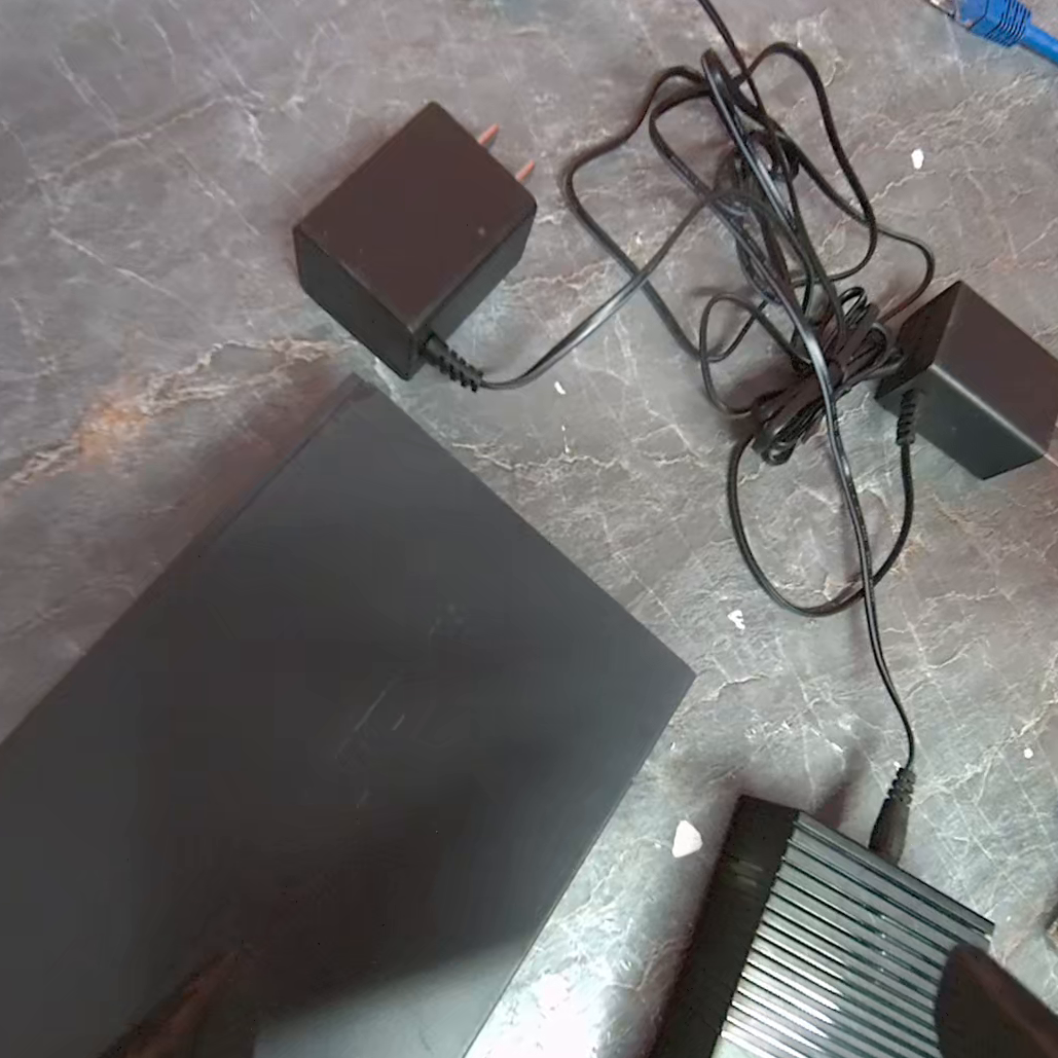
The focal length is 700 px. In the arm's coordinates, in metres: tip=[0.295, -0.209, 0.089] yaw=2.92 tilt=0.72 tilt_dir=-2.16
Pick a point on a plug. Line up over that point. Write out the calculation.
Plug: pixel (407, 245)
Where the gripper would land: (505, 906)
Offset right in the picture ≈ -0.027 m
Offset up in the picture ≈ 0.138 m
Picture right, in the arm's axes = (cos(yaw), sin(yaw)) = (cos(2.92), sin(2.92)) = (-0.976, 0.220)
Picture up, in the arm's axes = (-sin(yaw), cos(yaw)) = (-0.220, -0.976)
Move = offset right × picture right + offset up × picture up = -0.027 × (-0.976, 0.220) + 0.138 × (-0.220, -0.976) = (-0.004, -0.141) m
Goal = tip + move = (0.295, -0.209) + (-0.004, -0.141) = (0.291, -0.350) m
Length of the move = √((-0.004)² + (-0.141)²) = 0.141 m
Already lined up (within 0.02 m)? 0.141 ≥ 0.02, so no
